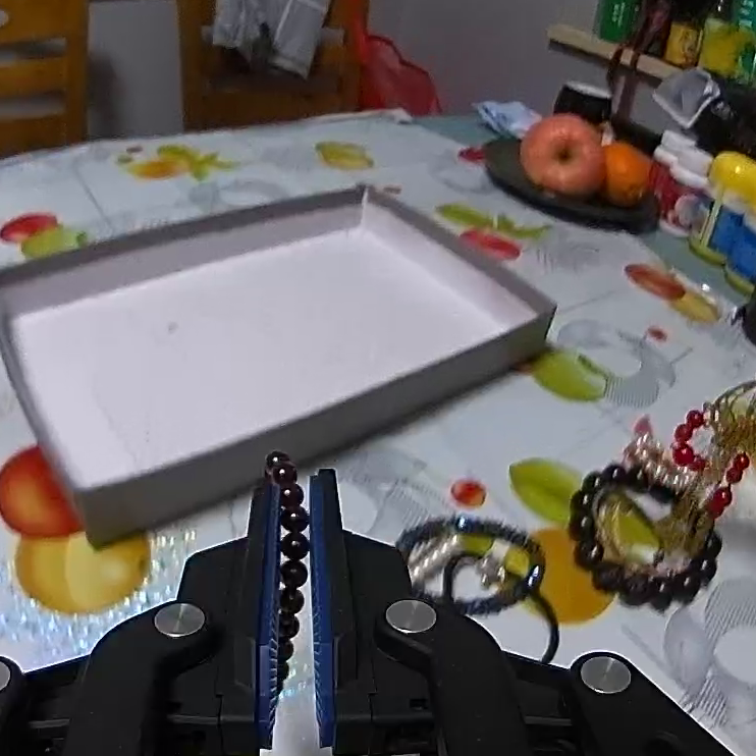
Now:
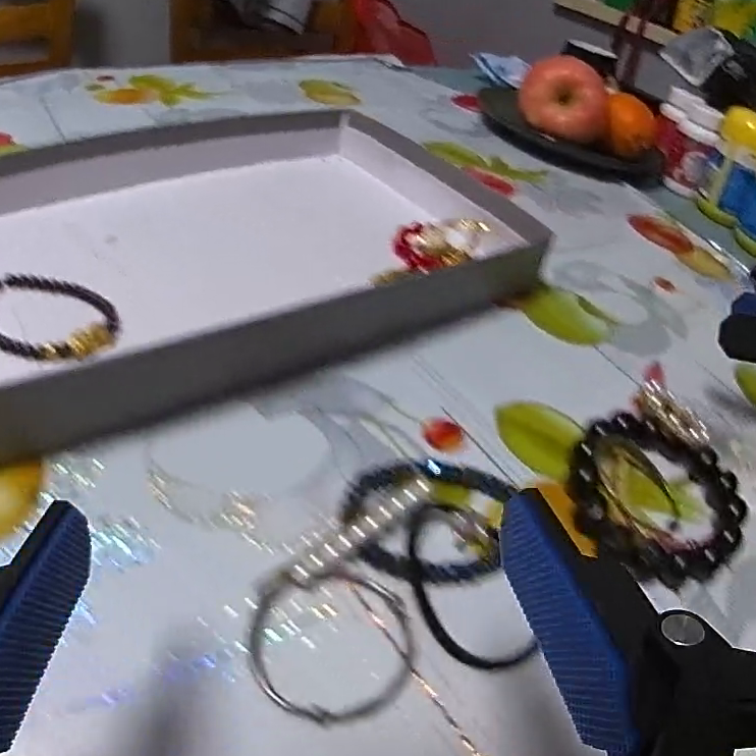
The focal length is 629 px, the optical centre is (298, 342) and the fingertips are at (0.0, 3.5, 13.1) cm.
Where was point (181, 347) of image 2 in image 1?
[261, 435]
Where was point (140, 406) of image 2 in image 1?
[224, 484]
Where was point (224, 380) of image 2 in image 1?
[291, 458]
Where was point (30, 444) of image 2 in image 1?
[135, 521]
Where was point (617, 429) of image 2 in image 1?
[611, 480]
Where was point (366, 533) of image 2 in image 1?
[413, 579]
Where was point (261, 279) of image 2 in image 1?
[309, 361]
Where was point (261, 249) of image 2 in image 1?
[305, 331]
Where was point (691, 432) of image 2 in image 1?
[674, 478]
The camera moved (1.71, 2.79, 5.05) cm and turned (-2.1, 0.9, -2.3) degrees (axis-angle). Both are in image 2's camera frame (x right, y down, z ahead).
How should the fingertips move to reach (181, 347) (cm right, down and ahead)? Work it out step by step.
Same point in image 1: (261, 435)
Lens distortion: small
Without the rotation = (261, 435) rotated by (2.1, -0.9, 2.3) degrees = (248, 410)
Shift in x = 248 - 181 = 67 px
Pixels from centre = 248 - 298 = -50 px
Depth = (focal length · move right - pixels from centre · move ahead) / shift = (629 · 1.71 - (-50) · 5.05) / 67 = (1075.59 - (-252.5)) / 67 = 1328.09 / 67 = 19.8 cm
Right of the camera = (x - centre x) · depth / focal length = (181 - 298) · 19.8 / 629 = -3.7 cm
Down from the camera = (y - centre y) · depth / focal length = (347 - 342) · 19.8 / 629 = 0.2 cm
From the fingertips = (right, down, depth) - fingertips = (-3.7, 0.2, 19.8) - (0.0, 3.5, 13.1) = (-3.7, -3.3, 6.7) cm
If I closed now, would that point be between the fingertips? no
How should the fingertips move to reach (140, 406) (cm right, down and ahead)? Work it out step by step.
Same point in image 1: (224, 484)
Lens distortion: small
Without the rotation = (224, 484) rotated by (2.1, -0.9, 2.3) degrees = (209, 457)
Shift in x = 209 - 140 = 69 px
Pixels from centre = 209 - 298 = -89 px
Depth = (focal length · move right - pixels from centre · move ahead) / shift = (629 · 1.71 - (-89) · 5.05) / 69 = (1075.59 - (-449.45)) / 69 = 1525.04 / 69 = 22.1 cm
Right of the camera ≈ -5.8 cm
Down from the camera ≈ 2.3 cm
From the fingertips = (right, down, depth) - fingertips = (-5.8, 2.3, 22.1) - (0.0, 3.5, 13.1) = (-5.8, -1.2, 9.0) cm
If I closed now, would that point be between the fingertips? no
